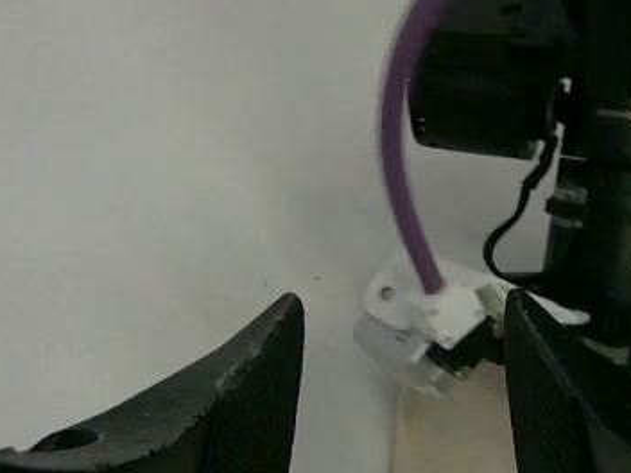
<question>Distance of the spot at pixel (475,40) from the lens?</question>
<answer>28.0 centimeters</answer>
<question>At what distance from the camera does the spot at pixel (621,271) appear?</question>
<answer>26.9 centimeters</answer>
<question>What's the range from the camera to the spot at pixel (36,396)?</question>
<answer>36.4 centimeters</answer>
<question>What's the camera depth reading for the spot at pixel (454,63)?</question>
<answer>28.7 centimeters</answer>
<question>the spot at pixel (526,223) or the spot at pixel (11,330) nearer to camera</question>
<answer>the spot at pixel (11,330)</answer>
